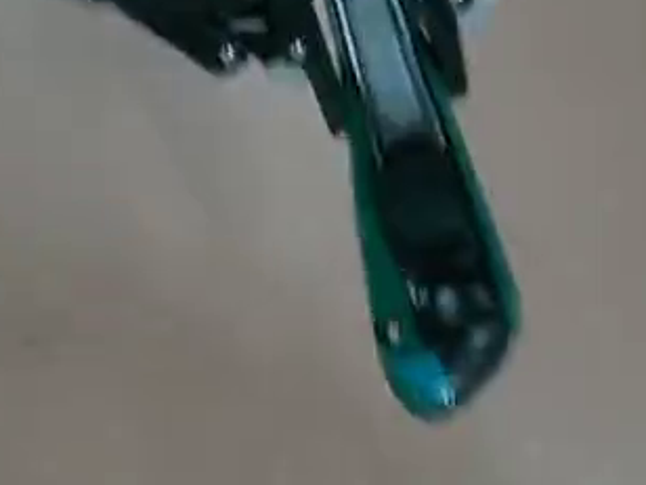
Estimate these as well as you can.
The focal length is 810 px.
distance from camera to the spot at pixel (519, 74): 26.3 in.
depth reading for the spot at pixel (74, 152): 26.6 in.
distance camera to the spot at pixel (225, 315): 25.1 in.
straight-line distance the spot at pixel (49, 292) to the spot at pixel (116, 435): 5.0 in.
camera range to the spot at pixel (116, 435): 24.5 in.
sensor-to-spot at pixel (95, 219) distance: 26.0 in.
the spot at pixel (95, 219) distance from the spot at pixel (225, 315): 5.3 in.
